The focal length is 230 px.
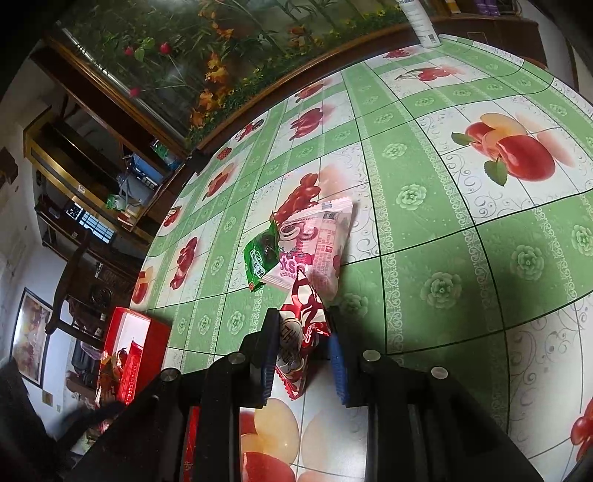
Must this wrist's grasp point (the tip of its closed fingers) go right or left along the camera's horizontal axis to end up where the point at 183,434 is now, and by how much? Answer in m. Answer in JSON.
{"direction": "left", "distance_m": 0.039}

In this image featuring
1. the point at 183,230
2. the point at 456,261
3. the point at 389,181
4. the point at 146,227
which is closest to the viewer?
the point at 456,261

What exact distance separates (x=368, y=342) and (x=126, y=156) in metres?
2.144

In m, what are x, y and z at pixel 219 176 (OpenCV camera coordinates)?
(-0.167, -0.159, 0.420)

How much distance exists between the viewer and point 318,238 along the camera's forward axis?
0.141 metres

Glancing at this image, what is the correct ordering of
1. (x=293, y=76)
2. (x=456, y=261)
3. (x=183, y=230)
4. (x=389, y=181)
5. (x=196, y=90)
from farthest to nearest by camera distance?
(x=196, y=90) > (x=293, y=76) > (x=183, y=230) > (x=389, y=181) > (x=456, y=261)

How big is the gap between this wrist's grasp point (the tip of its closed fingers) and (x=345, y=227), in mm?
65

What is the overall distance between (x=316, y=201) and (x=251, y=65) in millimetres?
1222

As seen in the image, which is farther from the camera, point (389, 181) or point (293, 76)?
point (293, 76)

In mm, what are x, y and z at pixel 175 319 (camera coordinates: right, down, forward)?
(-157, 79, 244)

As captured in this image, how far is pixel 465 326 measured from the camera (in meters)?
0.082

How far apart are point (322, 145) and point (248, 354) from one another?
0.231m

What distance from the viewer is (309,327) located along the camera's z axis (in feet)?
0.355

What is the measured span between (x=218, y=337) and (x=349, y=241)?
135mm

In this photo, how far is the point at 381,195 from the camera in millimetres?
153

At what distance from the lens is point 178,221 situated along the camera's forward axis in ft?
1.498

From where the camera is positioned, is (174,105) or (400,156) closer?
(400,156)

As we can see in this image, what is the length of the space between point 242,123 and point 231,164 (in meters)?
0.915

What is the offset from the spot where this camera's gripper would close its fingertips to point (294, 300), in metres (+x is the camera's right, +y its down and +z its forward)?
(-0.005, -0.013, -0.015)

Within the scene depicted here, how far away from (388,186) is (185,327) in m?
0.243

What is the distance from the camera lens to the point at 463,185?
0.115 meters

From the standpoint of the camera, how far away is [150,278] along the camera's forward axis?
399 mm

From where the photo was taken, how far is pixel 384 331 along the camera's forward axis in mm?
107

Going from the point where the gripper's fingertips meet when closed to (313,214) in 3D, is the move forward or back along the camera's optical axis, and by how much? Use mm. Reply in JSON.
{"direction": "forward", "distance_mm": 30}

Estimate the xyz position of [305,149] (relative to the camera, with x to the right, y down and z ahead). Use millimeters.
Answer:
(3, -128, 256)

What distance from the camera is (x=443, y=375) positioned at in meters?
0.062

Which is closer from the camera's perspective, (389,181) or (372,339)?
(372,339)
